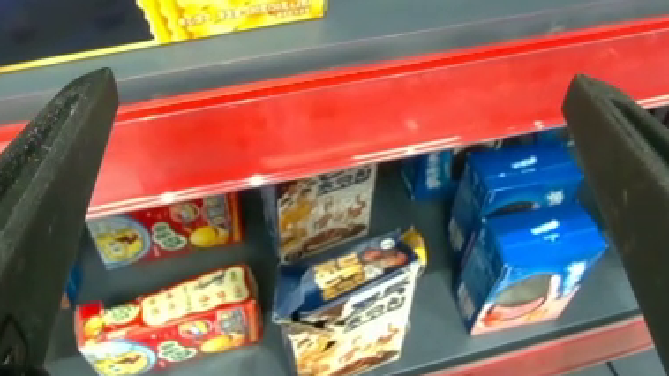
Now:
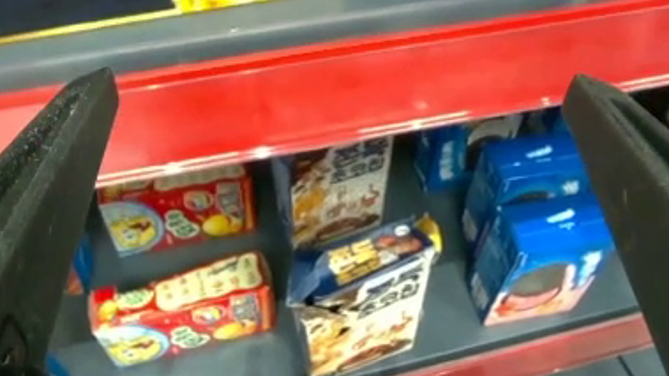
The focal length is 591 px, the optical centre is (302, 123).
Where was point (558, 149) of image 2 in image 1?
[543, 159]
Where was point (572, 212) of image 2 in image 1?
[557, 223]
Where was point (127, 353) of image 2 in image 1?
[114, 368]
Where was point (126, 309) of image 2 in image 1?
[112, 325]
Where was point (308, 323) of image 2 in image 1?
[294, 338]
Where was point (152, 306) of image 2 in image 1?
[139, 321]
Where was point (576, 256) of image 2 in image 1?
[560, 267]
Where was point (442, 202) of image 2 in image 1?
[428, 213]
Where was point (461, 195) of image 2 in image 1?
[447, 205]
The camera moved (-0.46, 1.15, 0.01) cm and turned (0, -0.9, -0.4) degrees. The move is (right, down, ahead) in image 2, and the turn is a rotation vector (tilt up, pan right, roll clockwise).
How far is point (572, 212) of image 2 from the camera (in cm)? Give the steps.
In image 1: (557, 223)
Lens distortion: small
Without the rotation = (557, 223) rotated by (0, 0.9, 0.4) degrees = (567, 226)
Shift in y = 226 - 212 = 14 px
Pixels from centre = 226 - 123 = 103 px
Depth = (focal length * move down - pixels from centre * move ahead) / shift = (591 * 1.15 - 103 * 0.01) / 14 = (679.65 - 1.03) / 14 = 678.62 / 14 = 48.5 cm
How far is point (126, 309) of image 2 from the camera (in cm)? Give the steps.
In image 1: (112, 325)
Lens distortion: small
Without the rotation = (112, 325) rotated by (0, 0.9, 0.4) degrees = (121, 323)
Shift in y = 323 - 309 = 14 px
Pixels from centre = 323 - 123 = 200 px
Depth = (focal length * move down - pixels from centre * move ahead) / shift = (591 * 1.15 - 200 * 0.01) / 14 = (679.65 - 2) / 14 = 677.65 / 14 = 48.4 cm
